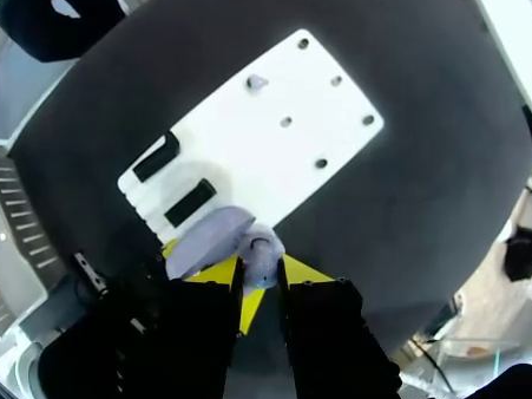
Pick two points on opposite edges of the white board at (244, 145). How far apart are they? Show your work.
Actual size ~ 15.7 cm
Edge pixels: (206, 99), (296, 207)
Apparent size = sqrt((296 - 206)**2 + (207 - 99)**2) = 141 px
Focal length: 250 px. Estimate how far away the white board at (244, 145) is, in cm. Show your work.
Depth = focal length * actual size / apparent size = 250 * 15.7 / 141 = 27.8 cm
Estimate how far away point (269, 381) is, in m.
0.271
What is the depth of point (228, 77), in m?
0.273
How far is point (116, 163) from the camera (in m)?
0.261
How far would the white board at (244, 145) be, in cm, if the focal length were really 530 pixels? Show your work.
Depth = focal length * actual size / apparent size = 530 * 15.7 / 141 = 59.0 cm
